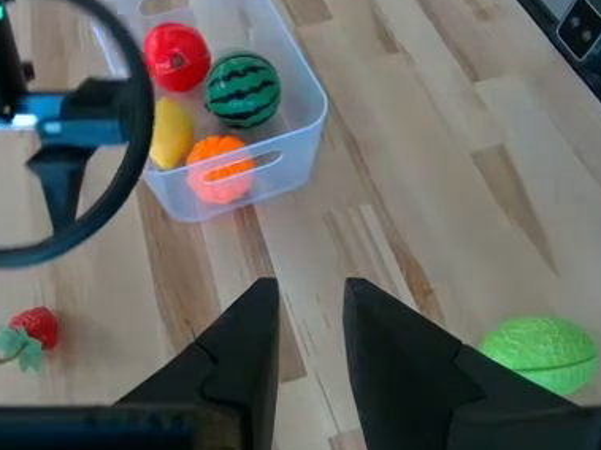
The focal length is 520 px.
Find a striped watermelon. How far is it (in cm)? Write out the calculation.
Position in the image: (241, 89)
Endpoints: (242, 53), (242, 129)
Size in the image = 129 − 53 = 76 px
True size ≈ 5.9 cm
Depth = focal length × true size / size in the image = 520 × 5.9 / 76 = 40.4 cm
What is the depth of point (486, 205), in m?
0.398
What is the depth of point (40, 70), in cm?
49.4
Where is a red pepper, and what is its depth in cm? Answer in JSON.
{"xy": [176, 56], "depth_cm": 44.0}
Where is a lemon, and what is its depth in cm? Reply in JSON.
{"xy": [173, 130], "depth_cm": 39.9}
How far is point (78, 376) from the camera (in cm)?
34.7
